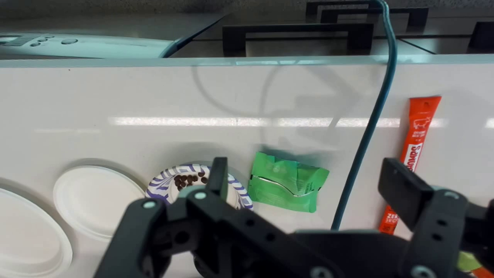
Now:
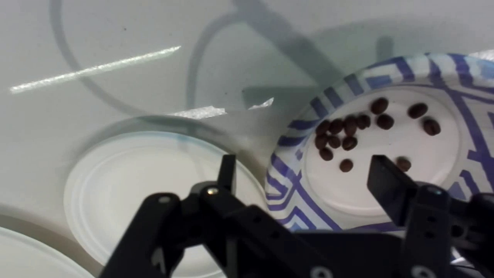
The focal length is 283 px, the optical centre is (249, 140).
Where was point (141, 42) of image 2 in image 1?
[100, 131]
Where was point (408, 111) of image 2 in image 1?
hidden
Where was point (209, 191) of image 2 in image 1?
on the gripper
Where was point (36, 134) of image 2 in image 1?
[45, 156]
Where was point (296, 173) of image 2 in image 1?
[163, 195]
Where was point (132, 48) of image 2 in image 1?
[96, 132]
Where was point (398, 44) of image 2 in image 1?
[206, 152]
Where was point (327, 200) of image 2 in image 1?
hidden
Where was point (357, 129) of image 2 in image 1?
[193, 180]
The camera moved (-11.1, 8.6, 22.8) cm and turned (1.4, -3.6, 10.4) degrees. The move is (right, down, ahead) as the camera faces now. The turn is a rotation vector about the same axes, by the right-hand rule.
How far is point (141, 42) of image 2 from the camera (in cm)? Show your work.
Match in image 1: (100, 131)
Lens distortion: small
With the camera's turn undone = (100, 131) rotated by (-1.4, 3.6, -10.4) degrees = (123, 163)
Disparity in y = 163 - 42 = 121 px
Pixels from centre = 163 - 140 = 23 px
Depth = (focal length * move down - pixels from centre * move ahead) / disparity = (283 * 8.6 - 23 * 22.8) / 121 = (2433.8 - 524.4) / 121 = 1909.4 / 121 = 15.8 cm
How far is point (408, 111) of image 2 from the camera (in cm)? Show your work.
Match in image 1: hidden, so can't triangulate
Estimated depth ~ 17.2 cm
